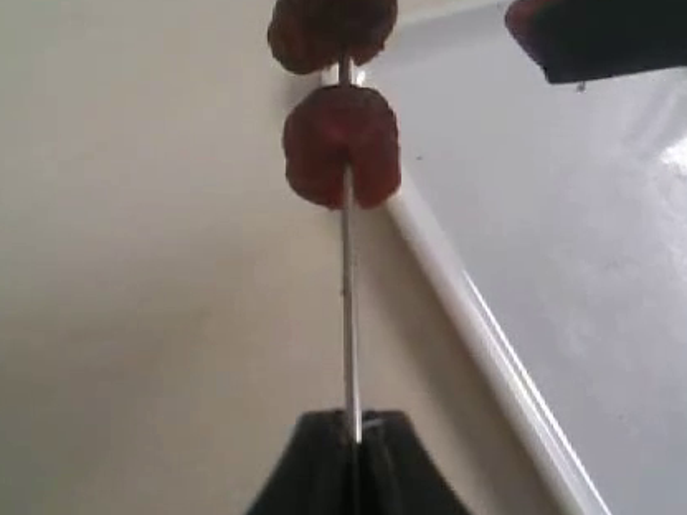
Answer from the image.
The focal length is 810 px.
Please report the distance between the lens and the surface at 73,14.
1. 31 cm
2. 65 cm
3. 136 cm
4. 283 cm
1.
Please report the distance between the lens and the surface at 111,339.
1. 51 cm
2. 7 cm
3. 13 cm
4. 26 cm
4.
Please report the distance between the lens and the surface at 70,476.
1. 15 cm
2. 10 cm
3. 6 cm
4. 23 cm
4.
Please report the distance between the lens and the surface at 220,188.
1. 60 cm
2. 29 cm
2.
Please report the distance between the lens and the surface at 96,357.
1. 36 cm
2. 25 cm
2.
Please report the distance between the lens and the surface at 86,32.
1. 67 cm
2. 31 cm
2.
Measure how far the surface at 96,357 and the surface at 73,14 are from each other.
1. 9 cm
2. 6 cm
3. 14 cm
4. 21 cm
3.
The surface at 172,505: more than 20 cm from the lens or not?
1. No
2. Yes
2.
